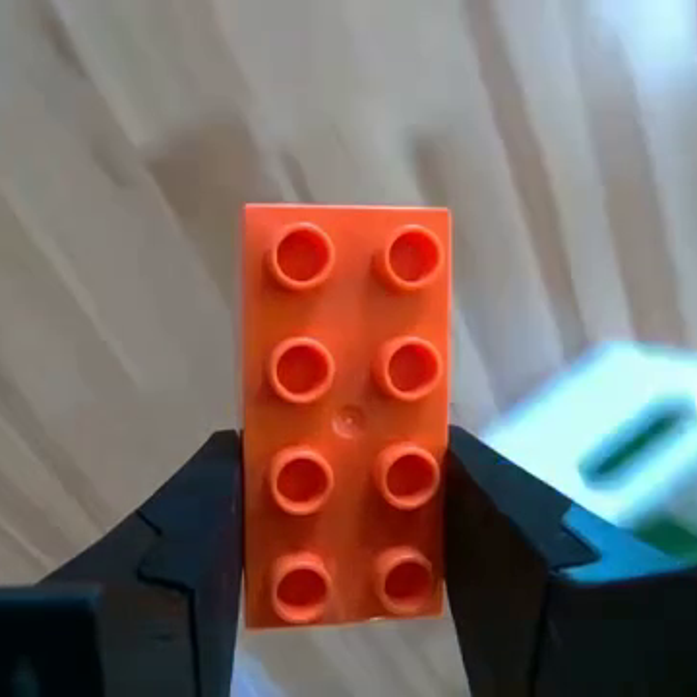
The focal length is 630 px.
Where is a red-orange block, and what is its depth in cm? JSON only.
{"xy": [345, 293], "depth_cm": 9.3}
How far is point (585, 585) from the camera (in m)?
0.06
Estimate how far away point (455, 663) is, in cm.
36.3
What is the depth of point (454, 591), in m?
0.09
